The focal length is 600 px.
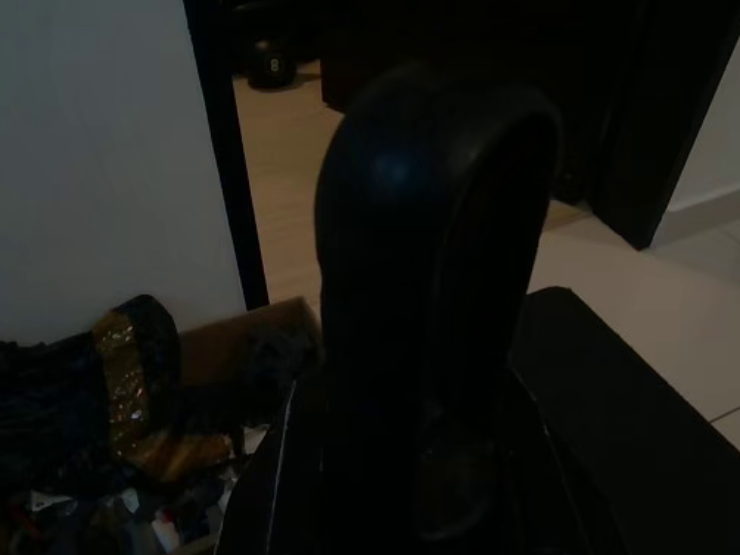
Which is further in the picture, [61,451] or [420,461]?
[61,451]

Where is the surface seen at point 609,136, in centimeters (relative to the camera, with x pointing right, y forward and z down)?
(36.3, 91.9, -21.7)

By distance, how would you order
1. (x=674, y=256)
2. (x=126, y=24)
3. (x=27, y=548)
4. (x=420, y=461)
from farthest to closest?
(x=674, y=256)
(x=27, y=548)
(x=126, y=24)
(x=420, y=461)

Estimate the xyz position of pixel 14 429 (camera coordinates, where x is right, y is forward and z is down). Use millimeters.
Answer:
(-287, 467, 122)

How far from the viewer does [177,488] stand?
487 mm

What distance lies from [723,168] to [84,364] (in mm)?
919

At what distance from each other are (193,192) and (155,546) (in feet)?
0.966

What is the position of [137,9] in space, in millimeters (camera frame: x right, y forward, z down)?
(-158, 392, -182)

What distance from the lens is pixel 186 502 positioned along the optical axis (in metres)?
0.496

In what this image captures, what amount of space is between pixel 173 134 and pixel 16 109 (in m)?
0.108

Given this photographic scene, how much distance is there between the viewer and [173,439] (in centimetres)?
47.5

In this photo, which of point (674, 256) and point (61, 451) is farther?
point (674, 256)

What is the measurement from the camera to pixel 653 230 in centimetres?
93.2

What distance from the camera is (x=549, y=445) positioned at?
7.1 centimetres

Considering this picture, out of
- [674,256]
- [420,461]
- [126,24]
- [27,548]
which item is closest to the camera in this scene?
[420,461]

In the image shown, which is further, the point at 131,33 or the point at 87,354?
the point at 87,354

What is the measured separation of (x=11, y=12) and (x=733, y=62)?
0.858 metres

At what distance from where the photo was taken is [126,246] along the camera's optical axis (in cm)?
49.9

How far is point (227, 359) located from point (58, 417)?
0.175m

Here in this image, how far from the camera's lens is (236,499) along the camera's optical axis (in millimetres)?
68

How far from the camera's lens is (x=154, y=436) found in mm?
471

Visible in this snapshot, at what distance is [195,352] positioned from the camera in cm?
58.8

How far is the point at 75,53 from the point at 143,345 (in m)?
0.242
